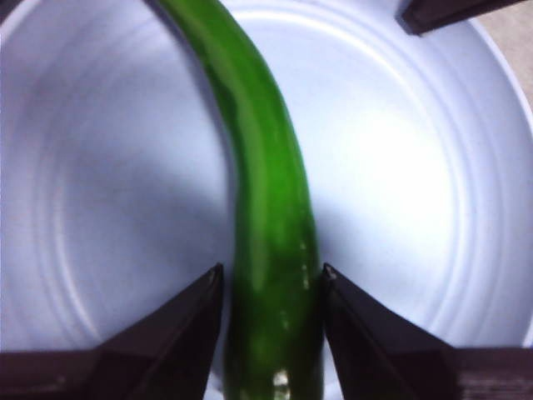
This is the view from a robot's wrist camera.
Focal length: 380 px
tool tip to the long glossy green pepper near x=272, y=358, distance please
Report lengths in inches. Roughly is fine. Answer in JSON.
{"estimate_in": 1}
